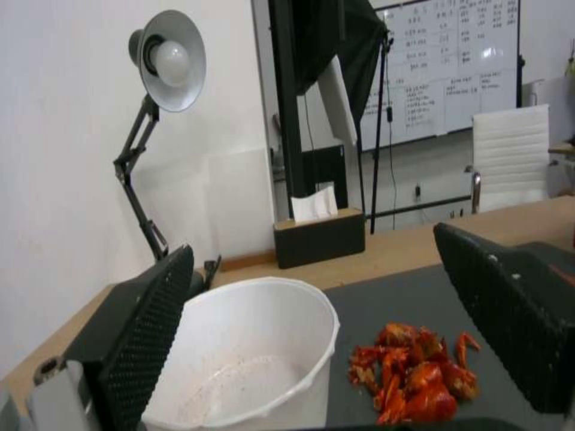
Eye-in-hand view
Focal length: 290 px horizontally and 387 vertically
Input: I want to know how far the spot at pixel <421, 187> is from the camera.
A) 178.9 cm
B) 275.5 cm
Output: B
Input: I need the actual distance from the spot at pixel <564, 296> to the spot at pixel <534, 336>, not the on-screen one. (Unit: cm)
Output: 1.0 cm.
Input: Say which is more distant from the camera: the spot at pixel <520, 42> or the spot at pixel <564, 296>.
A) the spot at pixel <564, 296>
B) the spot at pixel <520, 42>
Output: B
